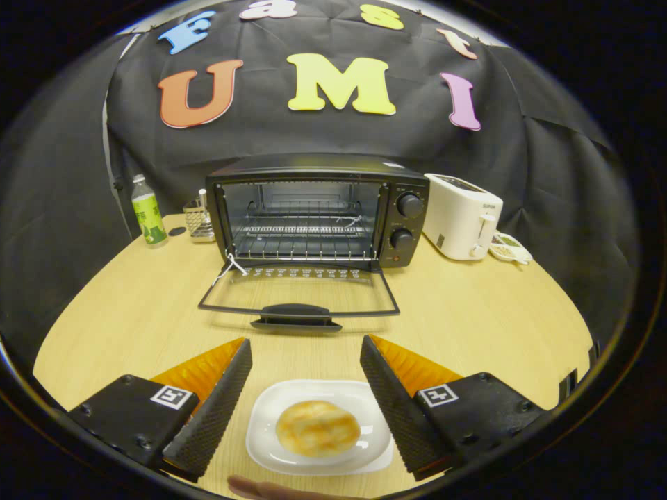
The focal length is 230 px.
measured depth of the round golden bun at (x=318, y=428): 0.134 meters
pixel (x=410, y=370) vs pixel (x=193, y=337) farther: Pixel (x=193, y=337)
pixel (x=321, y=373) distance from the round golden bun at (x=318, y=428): 0.087 meters
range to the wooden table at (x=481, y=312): 0.309 meters
